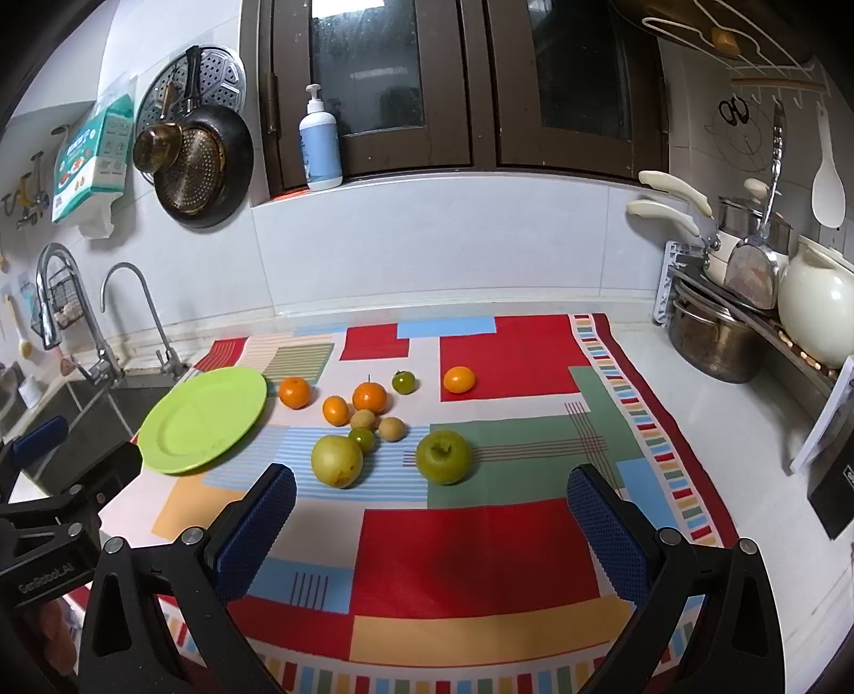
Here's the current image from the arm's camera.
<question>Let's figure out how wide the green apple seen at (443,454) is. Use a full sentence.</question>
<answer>The real width of the green apple seen at (443,454) is roughly 1.8 inches.</answer>
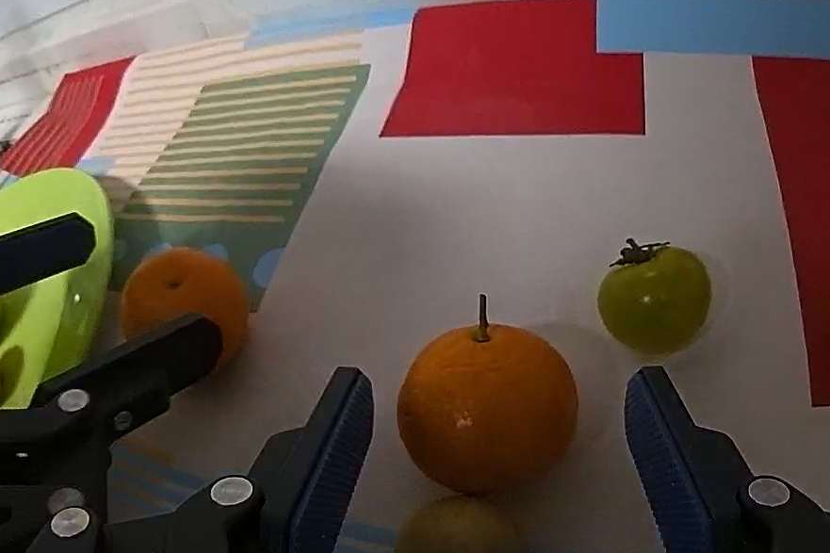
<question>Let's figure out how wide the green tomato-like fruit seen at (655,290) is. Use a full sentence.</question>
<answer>The real width of the green tomato-like fruit seen at (655,290) is roughly 1.1 inches.</answer>
